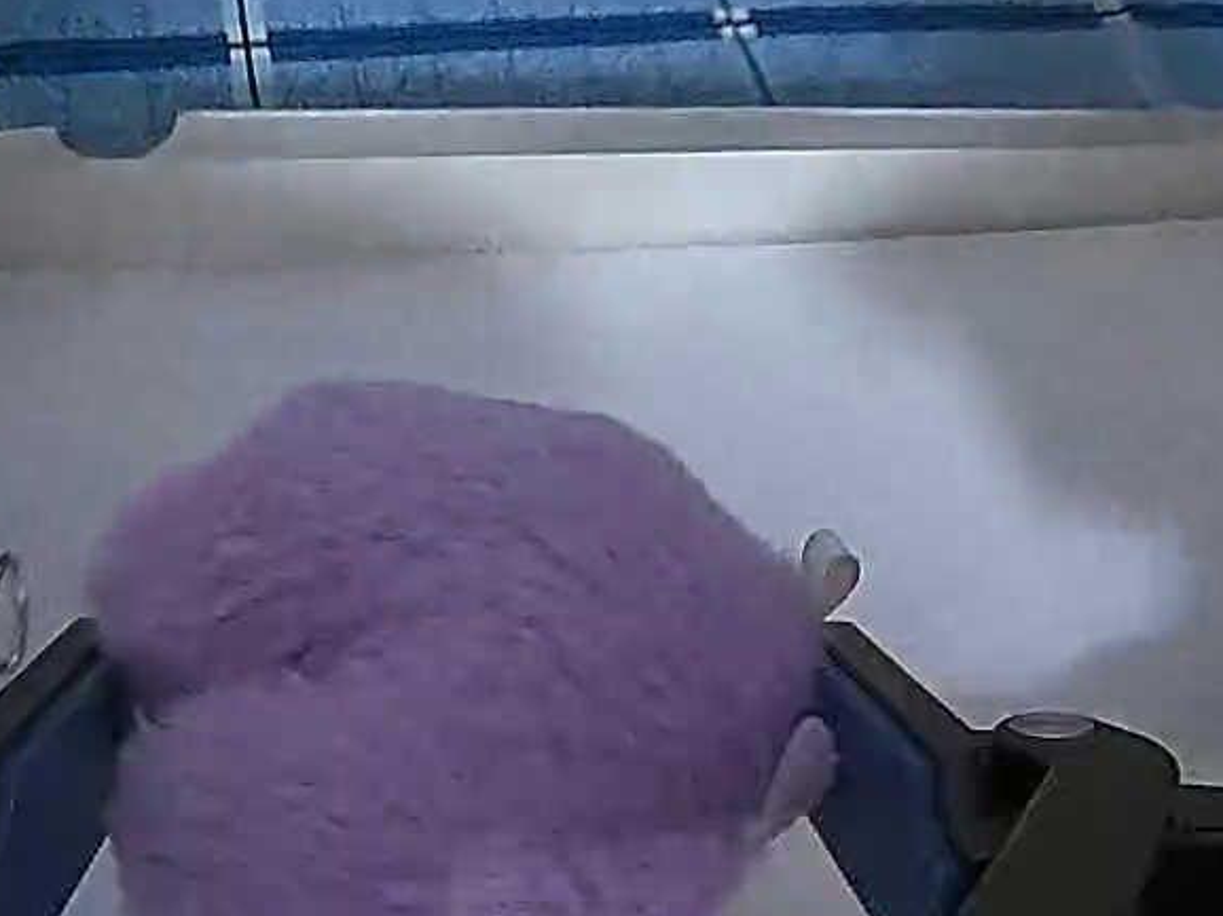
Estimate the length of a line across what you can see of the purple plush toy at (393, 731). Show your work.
Real size ≈ 6.1 cm
Edge pixels: (126, 706), (827, 773)
Size in the image = sqrt((827 - 126)^2 + (773 - 706)^2) = 704 px
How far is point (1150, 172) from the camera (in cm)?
30.7
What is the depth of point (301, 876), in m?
0.12
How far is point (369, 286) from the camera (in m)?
0.27
